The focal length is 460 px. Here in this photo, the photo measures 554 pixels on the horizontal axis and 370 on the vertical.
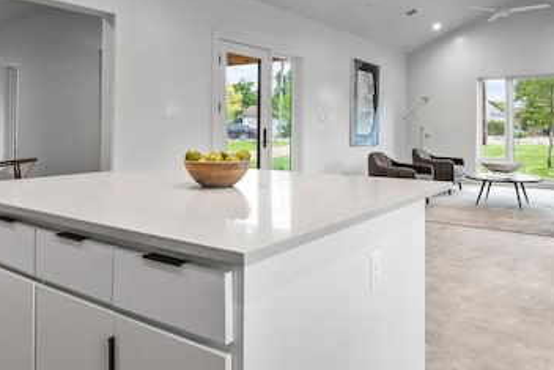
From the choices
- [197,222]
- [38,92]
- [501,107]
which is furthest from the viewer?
[501,107]

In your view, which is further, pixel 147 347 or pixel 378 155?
pixel 378 155

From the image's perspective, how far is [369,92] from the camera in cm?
777

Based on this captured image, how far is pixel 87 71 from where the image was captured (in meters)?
5.68

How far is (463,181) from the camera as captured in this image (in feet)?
27.5

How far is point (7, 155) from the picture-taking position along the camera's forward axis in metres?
7.30

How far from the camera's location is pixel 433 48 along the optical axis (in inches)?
337

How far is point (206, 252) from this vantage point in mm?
1043

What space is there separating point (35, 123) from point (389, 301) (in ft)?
20.3

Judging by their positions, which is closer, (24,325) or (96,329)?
(96,329)

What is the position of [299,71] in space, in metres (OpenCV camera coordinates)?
(0.33, -1.58, 6.25)

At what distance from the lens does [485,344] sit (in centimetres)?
237

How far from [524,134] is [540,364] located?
22.5 ft

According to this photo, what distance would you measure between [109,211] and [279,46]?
15.4 ft

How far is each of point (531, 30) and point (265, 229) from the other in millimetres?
8262

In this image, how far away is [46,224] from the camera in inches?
61.3

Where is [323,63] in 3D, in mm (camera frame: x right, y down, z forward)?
(697, -1797, 6602)

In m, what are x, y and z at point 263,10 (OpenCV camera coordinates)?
(-0.15, -2.12, 5.42)

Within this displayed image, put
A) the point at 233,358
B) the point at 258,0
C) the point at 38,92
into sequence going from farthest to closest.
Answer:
the point at 38,92
the point at 258,0
the point at 233,358

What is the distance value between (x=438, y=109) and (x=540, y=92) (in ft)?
6.12

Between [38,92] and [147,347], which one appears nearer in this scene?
[147,347]

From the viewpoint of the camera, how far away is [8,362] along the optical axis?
174cm

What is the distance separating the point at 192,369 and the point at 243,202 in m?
0.60
